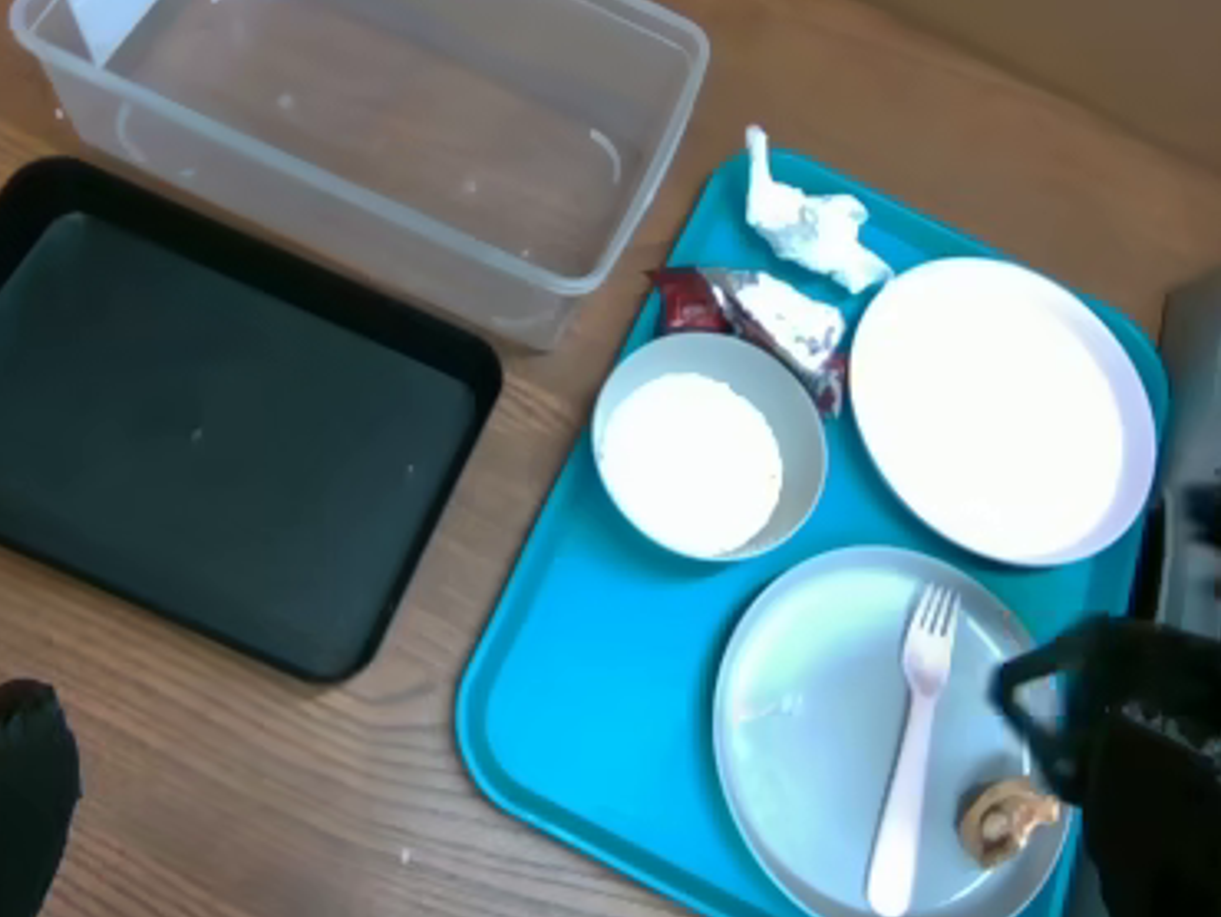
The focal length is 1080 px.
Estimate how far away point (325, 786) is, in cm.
48.4
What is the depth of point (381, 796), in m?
0.487
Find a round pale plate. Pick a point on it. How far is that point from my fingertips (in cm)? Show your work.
Where the fingertips would meet: at (573, 742), depth ≈ 9.5 cm
Round pale plate: at (1001, 410), depth ≈ 62.0 cm
Ahead = object depth - fingertip depth = 62.0 - 9.5 = 52.5 cm
Right of the fingertips ≈ 24.3 cm
Down from the fingertips ≈ -0.6 cm
Total distance = √(ahead² + right² + down²) = √(52.5² + 24.3² + (-0.6)²) = 57.9 cm
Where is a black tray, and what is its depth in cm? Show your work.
Pixel: (143, 397)
Edge pixels: (85, 578), (237, 234)
Apparent span = √((237 - 85)² + (578 - 234)²) = 376 px
Actual span ≈ 18.8 cm
Depth = focal length · actual span / apparent span = 1080 · 18.8 / 376 = 54.0 cm
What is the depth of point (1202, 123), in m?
0.716
